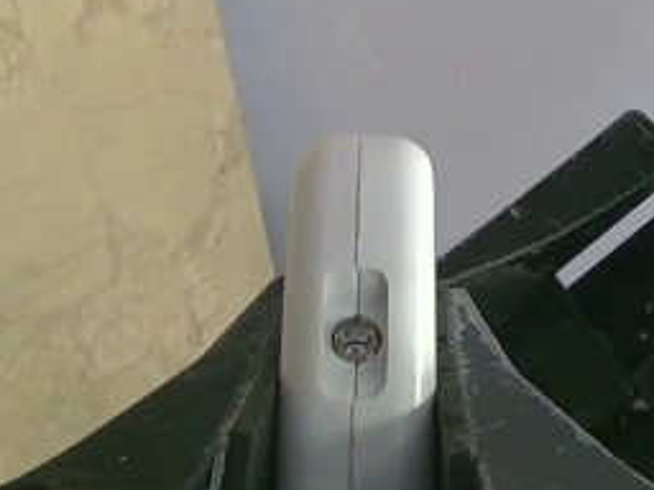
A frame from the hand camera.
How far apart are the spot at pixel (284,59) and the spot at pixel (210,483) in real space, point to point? About 72.0 cm.
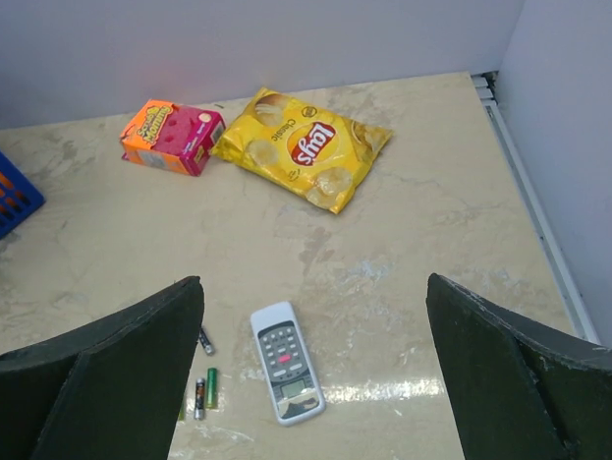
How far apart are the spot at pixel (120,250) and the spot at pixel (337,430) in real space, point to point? About 38.1 cm.
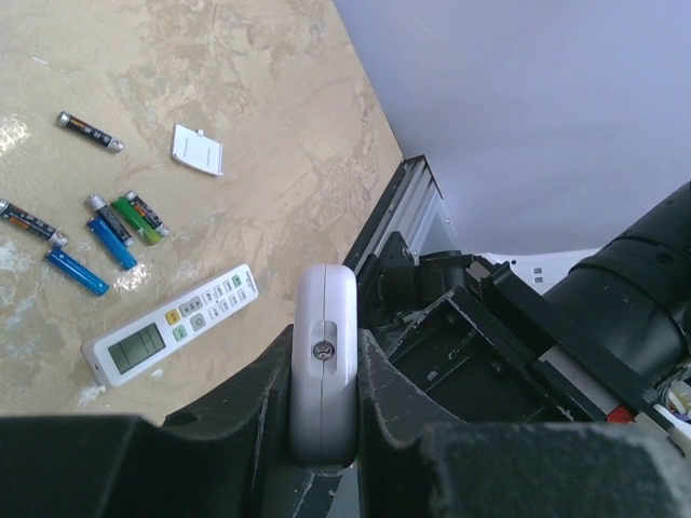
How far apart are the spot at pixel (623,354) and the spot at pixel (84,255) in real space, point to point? About 32.3 cm.
